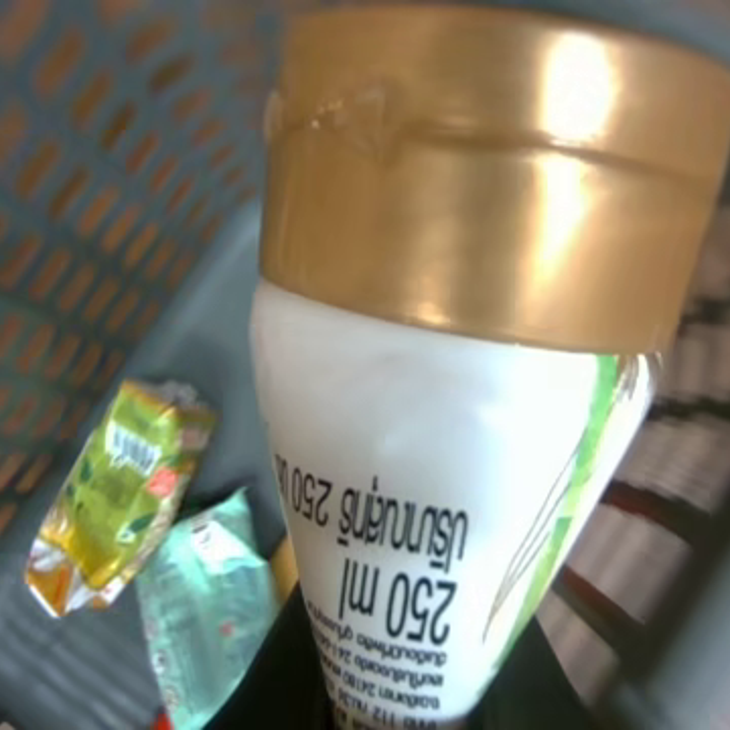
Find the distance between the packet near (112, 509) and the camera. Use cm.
About 36.3 centimeters from the camera.
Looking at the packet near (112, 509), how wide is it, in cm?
6.7 centimeters
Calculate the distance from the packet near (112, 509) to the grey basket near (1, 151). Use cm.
Looks like 20.0 centimeters.
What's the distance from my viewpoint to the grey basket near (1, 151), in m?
It's roughly 0.242 meters from the lens.
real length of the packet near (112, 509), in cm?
Roughly 14.1 centimeters at its longest.
